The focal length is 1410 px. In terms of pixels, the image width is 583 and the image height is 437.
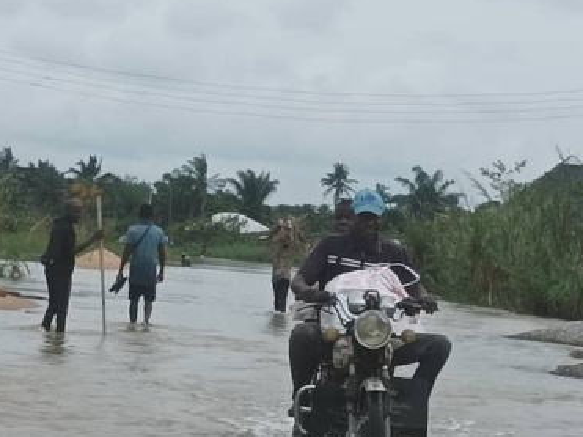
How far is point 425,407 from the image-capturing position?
7663 mm

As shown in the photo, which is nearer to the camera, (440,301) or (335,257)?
(335,257)

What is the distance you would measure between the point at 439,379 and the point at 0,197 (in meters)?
17.2

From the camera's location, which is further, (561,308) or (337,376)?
(561,308)

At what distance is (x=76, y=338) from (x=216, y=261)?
57659mm

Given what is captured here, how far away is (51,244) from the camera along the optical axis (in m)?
15.5

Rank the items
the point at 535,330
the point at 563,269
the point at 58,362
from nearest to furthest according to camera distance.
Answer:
1. the point at 58,362
2. the point at 535,330
3. the point at 563,269

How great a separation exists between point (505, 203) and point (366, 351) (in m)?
25.4

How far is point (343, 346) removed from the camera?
740 cm

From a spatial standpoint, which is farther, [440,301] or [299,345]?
[440,301]

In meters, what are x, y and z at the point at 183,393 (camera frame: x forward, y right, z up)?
(10.69, -0.82, -1.33)

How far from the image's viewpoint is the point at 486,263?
31830 millimetres

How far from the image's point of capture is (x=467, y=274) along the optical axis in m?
32.6

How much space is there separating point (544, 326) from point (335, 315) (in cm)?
1780

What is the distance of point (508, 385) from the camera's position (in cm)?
1306

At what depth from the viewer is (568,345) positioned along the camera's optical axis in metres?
19.9

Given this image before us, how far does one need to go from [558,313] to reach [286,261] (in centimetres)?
946

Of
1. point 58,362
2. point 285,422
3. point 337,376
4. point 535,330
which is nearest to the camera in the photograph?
point 337,376

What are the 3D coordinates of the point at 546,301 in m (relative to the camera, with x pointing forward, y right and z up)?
(28.96, 5.25, -1.70)

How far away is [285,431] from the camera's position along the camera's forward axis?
861 centimetres

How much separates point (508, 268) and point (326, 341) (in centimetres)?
2272

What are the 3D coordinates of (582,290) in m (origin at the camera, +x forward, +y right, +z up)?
(27.62, 5.72, -1.41)

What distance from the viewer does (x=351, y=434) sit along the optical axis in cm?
744
